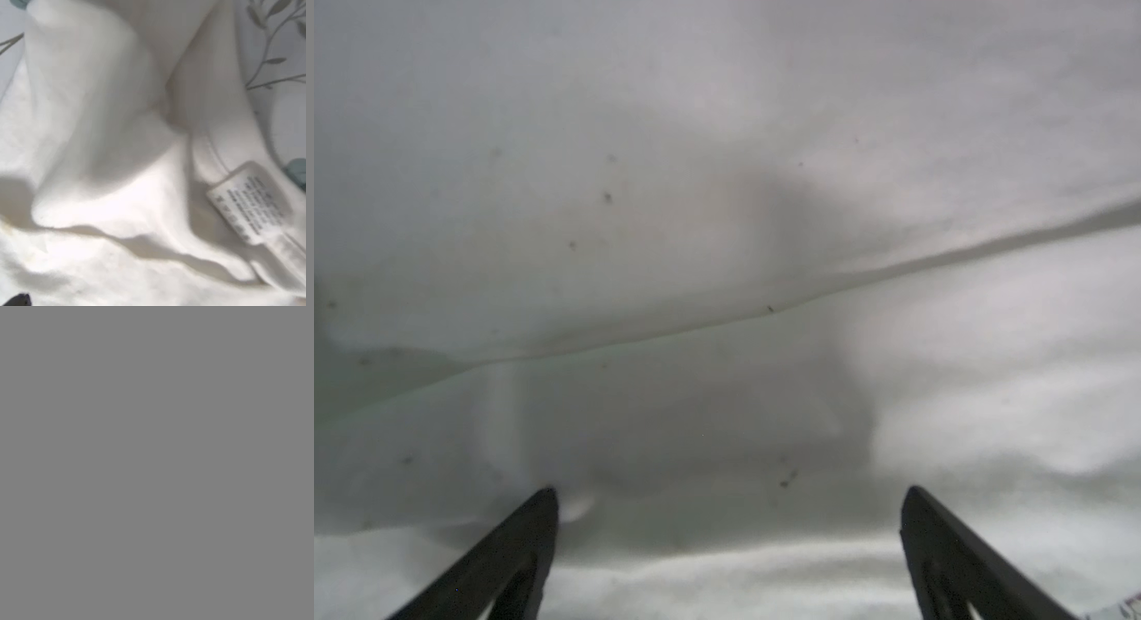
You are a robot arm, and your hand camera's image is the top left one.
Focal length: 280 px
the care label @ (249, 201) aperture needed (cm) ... 2.6
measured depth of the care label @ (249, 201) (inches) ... 4.9
